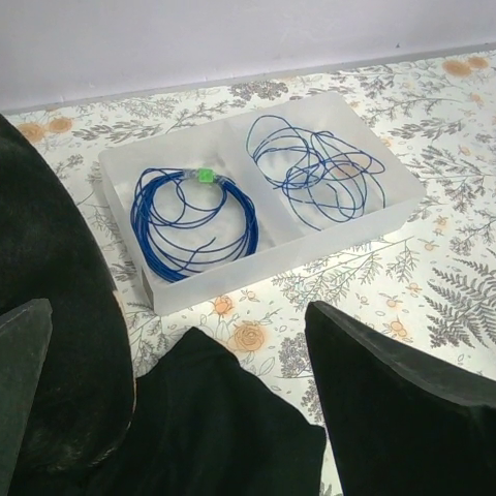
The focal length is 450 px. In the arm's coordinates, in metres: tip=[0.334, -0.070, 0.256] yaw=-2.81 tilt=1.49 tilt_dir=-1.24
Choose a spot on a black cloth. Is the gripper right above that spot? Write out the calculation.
Black cloth: at (220, 439)
Where the gripper would land: (176, 449)
Error right in the picture: about 0.033 m
Error up in the picture: about 0.007 m
Picture right, in the arm's axes = (cos(yaw), sin(yaw)) = (cos(-2.81), sin(-2.81)) = (-0.946, -0.326)
Picture up, in the arm's axes = (-sin(yaw), cos(yaw)) = (0.326, -0.946)
Move = error right * picture right + error up * picture up = 0.033 * (-0.946, -0.326) + 0.007 * (0.326, -0.946) = (-0.029, -0.017) m
Target = tip + move = (0.334, -0.070) + (-0.029, -0.017) = (0.305, -0.087) m
Distance to move = sqrt((-0.029)^2 + (-0.017)^2) = 0.034 m
Lined up (within 0.02 m)? 0.034 >= 0.02, so no
